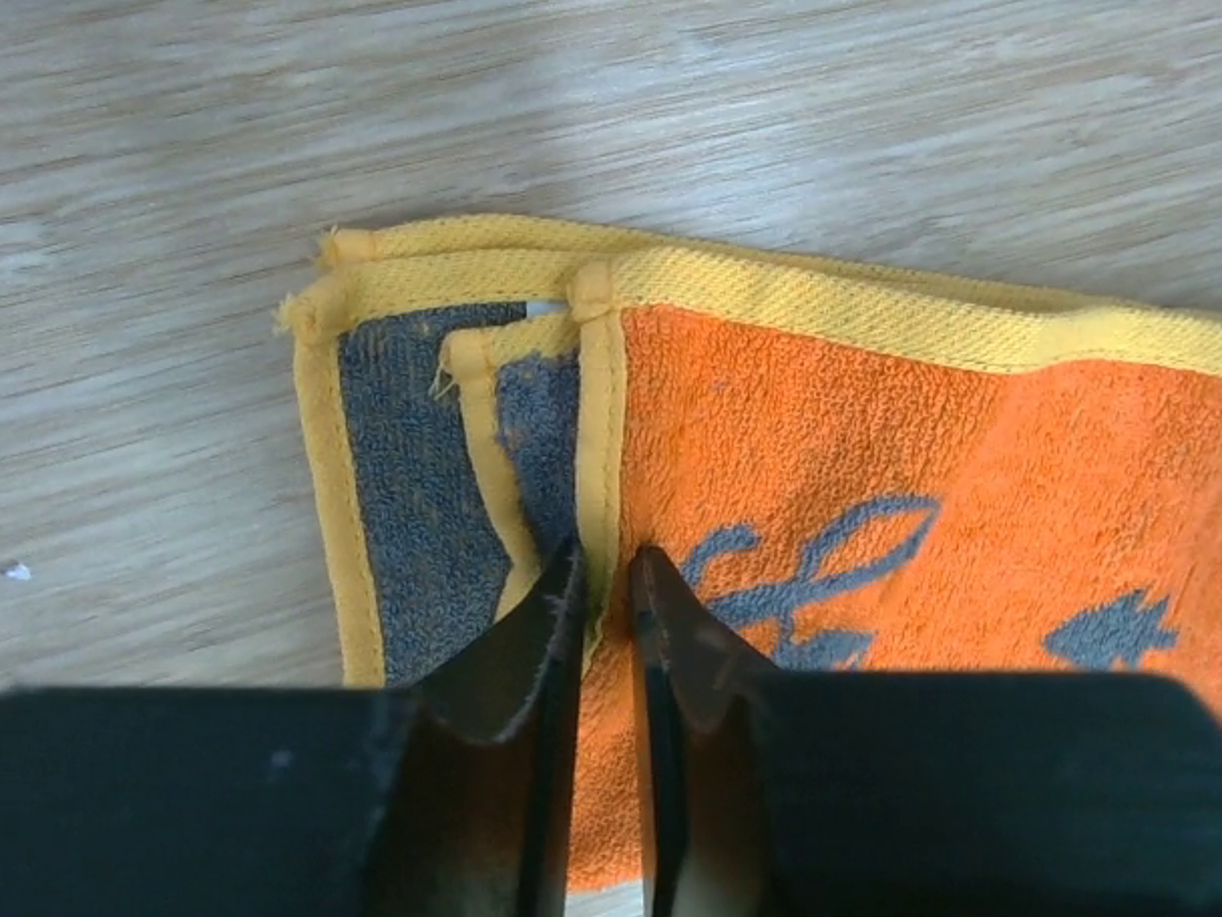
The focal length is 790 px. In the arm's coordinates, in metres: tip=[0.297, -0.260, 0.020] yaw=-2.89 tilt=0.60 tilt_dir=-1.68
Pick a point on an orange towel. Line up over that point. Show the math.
Orange towel: pixel (891, 475)
Spot straight below the gripper: (613, 561)
Gap right in the picture ~ 0.054 m
Gap up in the picture ~ 0.015 m
Picture right, in the arm's axes = (cos(yaw), sin(yaw)) = (cos(-2.89), sin(-2.89)) = (-0.969, -0.249)
Picture up, in the arm's axes = (-sin(yaw), cos(yaw)) = (0.249, -0.969)
Move = gap right * picture right + gap up * picture up = 0.054 * (-0.969, -0.249) + 0.015 * (0.249, -0.969) = (-0.049, -0.028) m
Goal = tip + move = (0.297, -0.260) + (-0.049, -0.028) = (0.248, -0.288) m
Distance to move = sqrt((-0.049)**2 + (-0.028)**2) = 0.056 m
Lined up before moving (within 0.02 m)? 0.056 >= 0.02, so no
